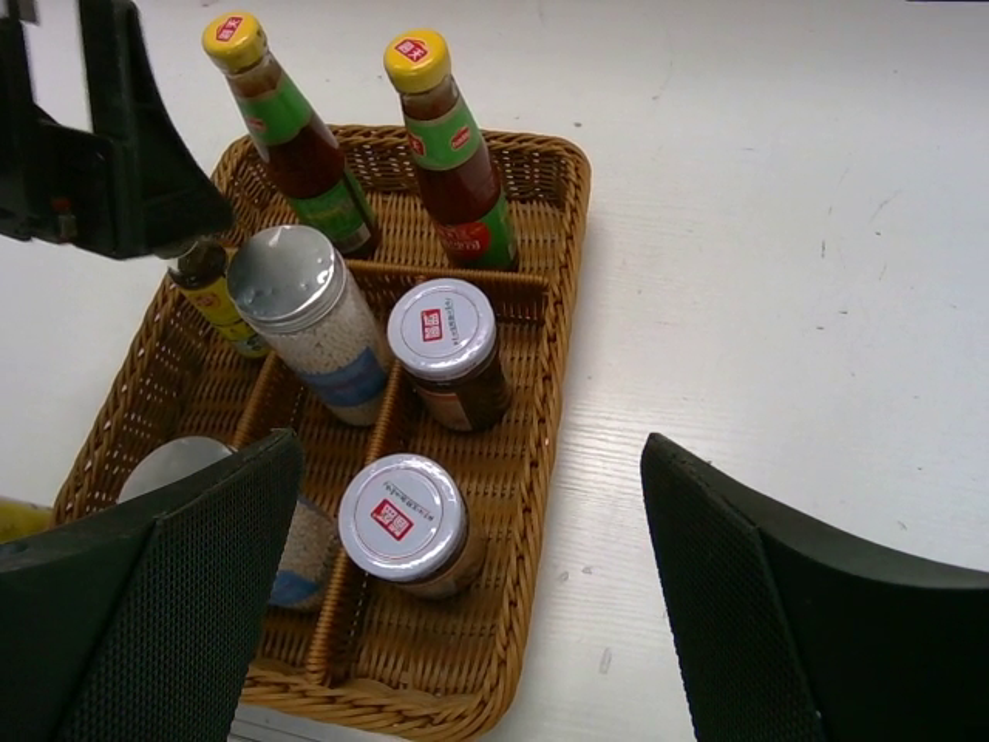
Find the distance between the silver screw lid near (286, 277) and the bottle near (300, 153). 5.0 in
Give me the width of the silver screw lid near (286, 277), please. 2.2 in
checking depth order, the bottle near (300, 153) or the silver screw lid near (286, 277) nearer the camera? the silver screw lid
